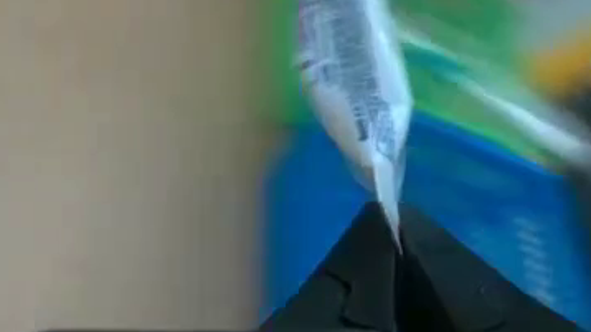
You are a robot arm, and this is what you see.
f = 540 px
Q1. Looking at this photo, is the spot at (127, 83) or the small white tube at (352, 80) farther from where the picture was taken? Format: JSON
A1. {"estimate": "spot at (127, 83)"}

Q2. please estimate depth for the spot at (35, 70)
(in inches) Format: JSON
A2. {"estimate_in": 7.6}

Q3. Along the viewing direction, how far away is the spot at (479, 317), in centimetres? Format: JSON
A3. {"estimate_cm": 6.1}

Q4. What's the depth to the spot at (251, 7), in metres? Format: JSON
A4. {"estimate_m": 0.271}

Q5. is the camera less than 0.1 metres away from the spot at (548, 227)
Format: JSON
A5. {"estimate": false}

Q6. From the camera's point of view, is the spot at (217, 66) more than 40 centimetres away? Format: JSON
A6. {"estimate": false}

